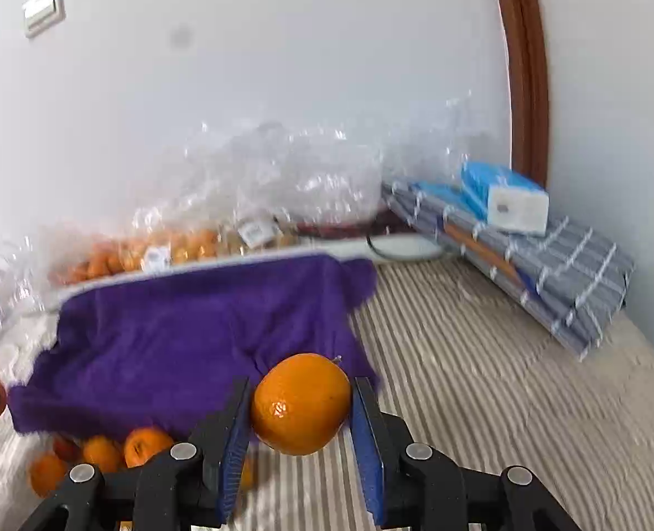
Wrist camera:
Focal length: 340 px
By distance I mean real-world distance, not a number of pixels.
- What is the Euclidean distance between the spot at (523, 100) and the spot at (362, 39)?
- approximately 29.5 cm
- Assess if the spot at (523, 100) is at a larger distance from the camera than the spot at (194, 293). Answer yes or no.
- yes
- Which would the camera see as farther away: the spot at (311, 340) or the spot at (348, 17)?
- the spot at (348, 17)
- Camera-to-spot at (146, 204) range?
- approximately 50.6 cm
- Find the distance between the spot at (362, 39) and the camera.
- approximately 44.8 cm
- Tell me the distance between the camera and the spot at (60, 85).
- approximately 38.7 cm
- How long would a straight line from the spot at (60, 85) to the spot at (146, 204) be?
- approximately 28.8 cm
